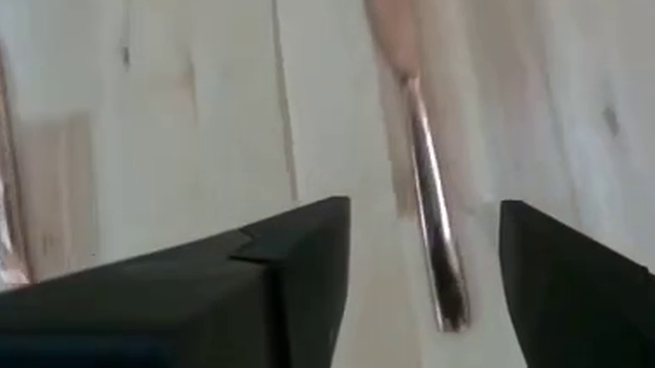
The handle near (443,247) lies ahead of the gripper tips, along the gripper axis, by 11.5 centimetres.
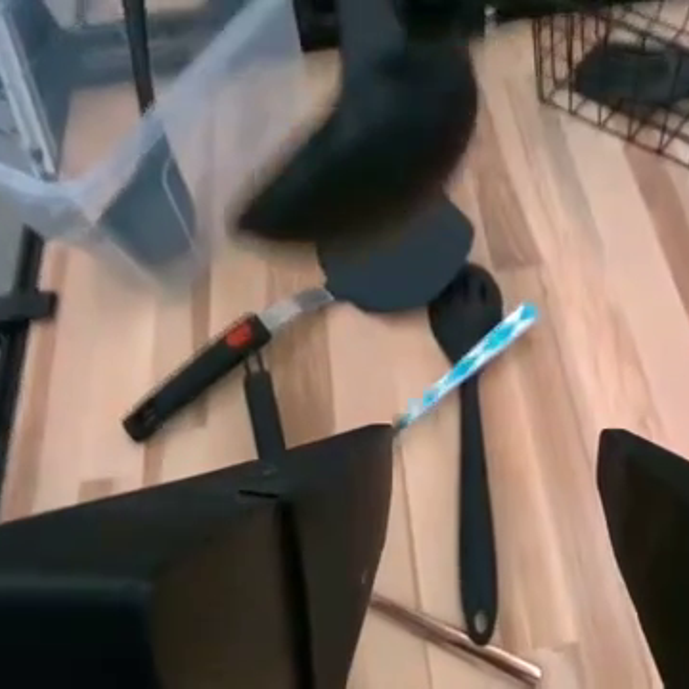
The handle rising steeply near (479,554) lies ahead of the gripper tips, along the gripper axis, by 21.4 centimetres.
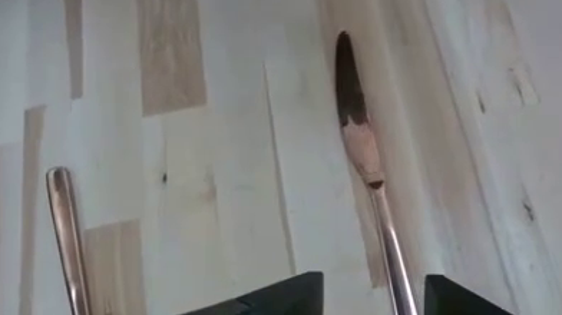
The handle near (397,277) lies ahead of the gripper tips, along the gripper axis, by 15.0 centimetres.
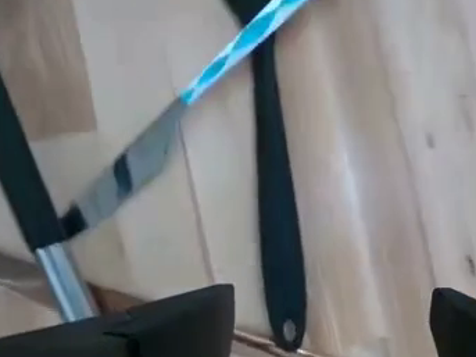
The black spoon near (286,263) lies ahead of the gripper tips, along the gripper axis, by 12.6 centimetres.
